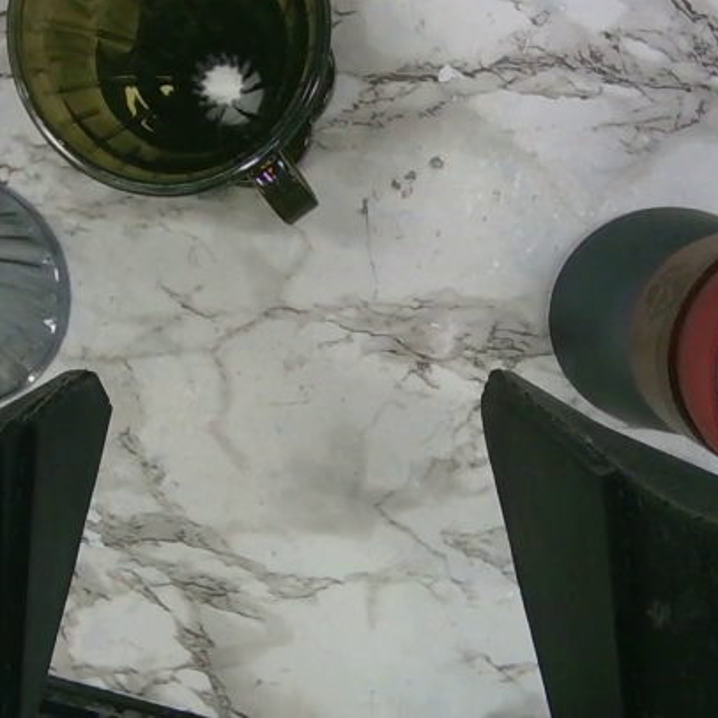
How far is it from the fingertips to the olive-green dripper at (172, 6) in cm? 18.3cm.
